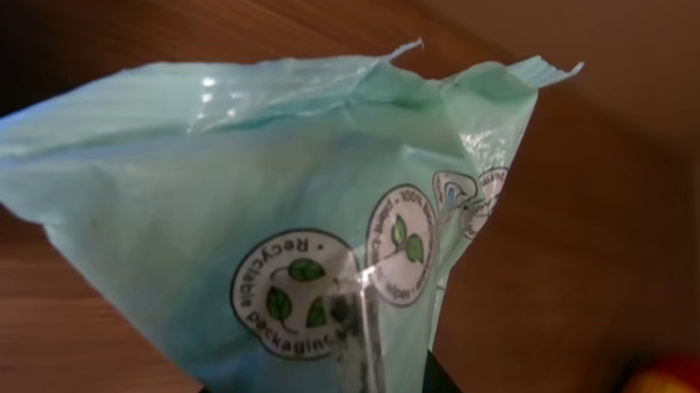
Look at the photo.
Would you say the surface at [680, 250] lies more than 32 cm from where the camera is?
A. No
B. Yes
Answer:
B.
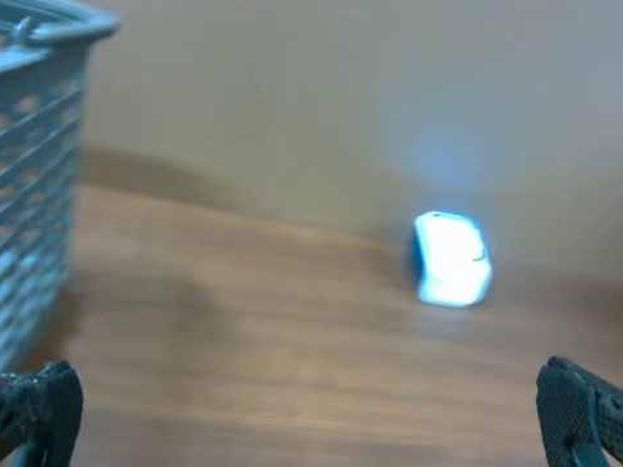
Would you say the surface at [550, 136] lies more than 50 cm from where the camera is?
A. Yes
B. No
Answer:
A.
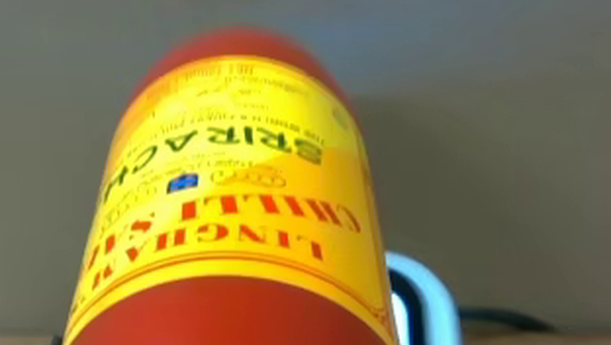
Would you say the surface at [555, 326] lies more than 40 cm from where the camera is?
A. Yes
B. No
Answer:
B.
